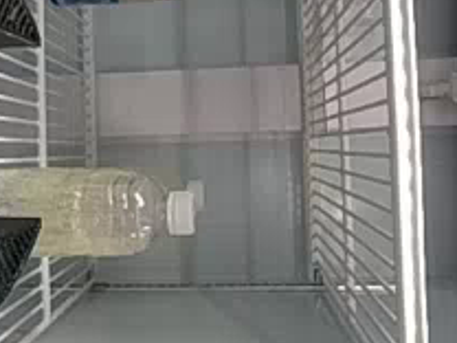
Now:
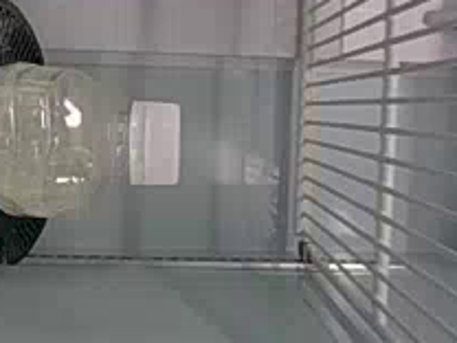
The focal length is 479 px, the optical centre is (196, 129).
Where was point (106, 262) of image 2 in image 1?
[170, 289]
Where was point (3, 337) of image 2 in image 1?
[106, 336]
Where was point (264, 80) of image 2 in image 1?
[281, 148]
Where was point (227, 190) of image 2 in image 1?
[259, 232]
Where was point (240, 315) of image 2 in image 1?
[263, 322]
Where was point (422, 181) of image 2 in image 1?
hidden
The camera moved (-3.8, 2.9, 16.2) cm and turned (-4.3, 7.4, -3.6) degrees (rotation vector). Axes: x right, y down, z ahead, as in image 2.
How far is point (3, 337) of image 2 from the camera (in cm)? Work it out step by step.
In image 1: (106, 336)
Lens distortion: small
With the camera's turn undone = (106, 336) rotated by (4.3, -7.4, 3.6) degrees = (32, 293)
Shift in y = 293 - 337 = -44 px
Pixels from centre = 293 - 129 = 164 px
Depth = (focal length × move down - pixels from centre × move ahead) / shift = (479 × 2.9 - 164 × 16.2) / (-44) = (1389.1 - 2656.8) / (-44) = -1267.7 / (-44) = 28.8 cm
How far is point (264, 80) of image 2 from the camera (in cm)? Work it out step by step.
In image 1: (281, 148)
Lens distortion: small
With the camera's turn undone = (281, 148) rotated by (4.3, -7.4, 3.6) degrees = (218, 115)
Shift in x = 218 - 264 = -46 px
Pixels from centre = 218 - 196 = 22 px
Depth = (focal length × move right - pixels from centre × move ahead) / shift = (479 × (-3.8) - 22 × 16.2) / (-46) = (-1820.2 - 356.4) / (-46) = -2176.6 / (-46) = 47.3 cm
